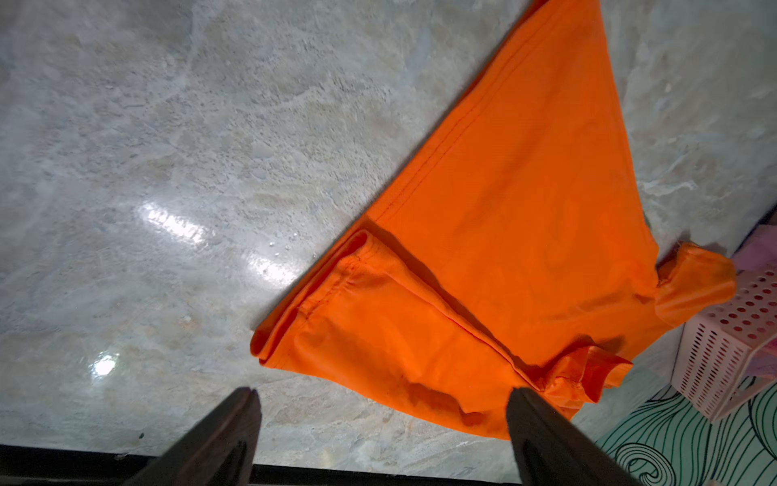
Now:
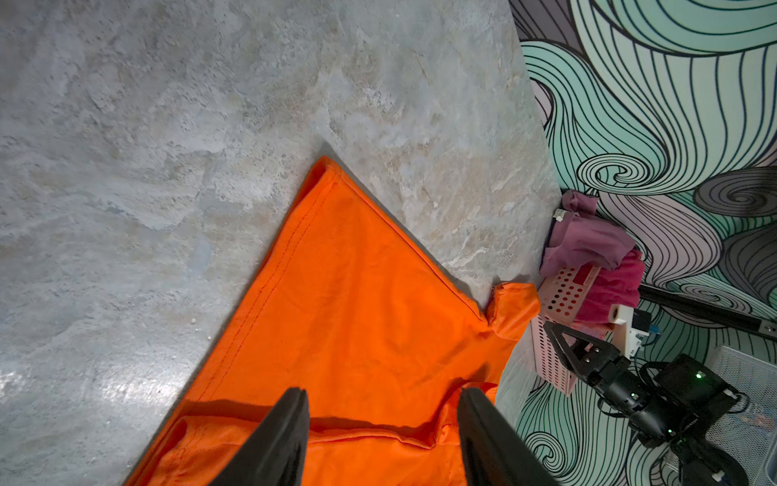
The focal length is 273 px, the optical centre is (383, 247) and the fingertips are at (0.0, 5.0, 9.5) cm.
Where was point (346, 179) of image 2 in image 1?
[593, 0]
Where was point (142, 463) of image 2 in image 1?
[322, 260]
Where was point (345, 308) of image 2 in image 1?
[520, 188]
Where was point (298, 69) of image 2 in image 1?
out of view
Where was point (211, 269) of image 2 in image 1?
[422, 77]
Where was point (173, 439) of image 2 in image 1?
[352, 246]
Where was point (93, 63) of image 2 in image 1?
out of view
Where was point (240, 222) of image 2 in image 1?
[463, 25]
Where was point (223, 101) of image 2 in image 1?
out of view
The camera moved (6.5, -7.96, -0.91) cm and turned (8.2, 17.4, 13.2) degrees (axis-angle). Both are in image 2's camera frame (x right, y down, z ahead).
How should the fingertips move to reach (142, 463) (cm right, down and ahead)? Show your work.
Match in image 1: (322, 260)
Lens distortion: small, but non-square pixels can throw off triangulation
Depth by eye ~ 17.6 cm
Right of the camera ~ -15.6 cm
Down from the camera ~ 13.1 cm
From the fingertips = (right, down, depth) - fingertips = (-15.6, 13.1, 17.6) - (0.0, 5.0, 9.5) = (-15.6, 8.1, 8.1) cm
Between the fingers? no
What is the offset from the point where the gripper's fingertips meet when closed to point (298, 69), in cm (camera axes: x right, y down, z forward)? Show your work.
Match in image 1: out of view, so can't triangulate
Depth by eye ~ 18.0 cm
Right of the camera ~ -5.7 cm
Down from the camera ~ -11.0 cm
From the fingertips = (right, down, depth) - fingertips = (-5.7, -11.0, 18.0) - (0.0, 5.0, 9.5) = (-5.7, -16.0, 8.5) cm
Between the fingers? no
